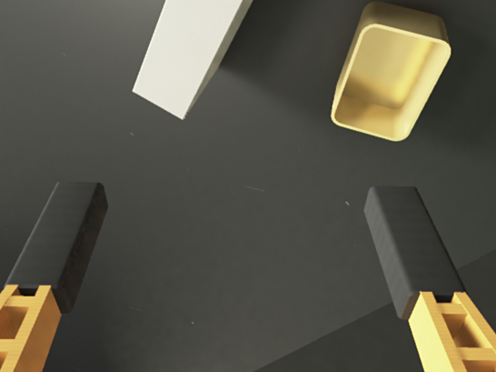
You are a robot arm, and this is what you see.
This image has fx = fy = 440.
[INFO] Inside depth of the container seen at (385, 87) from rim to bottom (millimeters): 42 millimetres
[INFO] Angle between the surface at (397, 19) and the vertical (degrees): 0°
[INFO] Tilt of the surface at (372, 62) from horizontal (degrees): 0°
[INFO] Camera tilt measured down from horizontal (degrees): 46°
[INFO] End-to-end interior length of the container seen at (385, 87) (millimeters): 79 millimetres
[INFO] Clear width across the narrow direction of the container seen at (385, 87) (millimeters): 55 millimetres
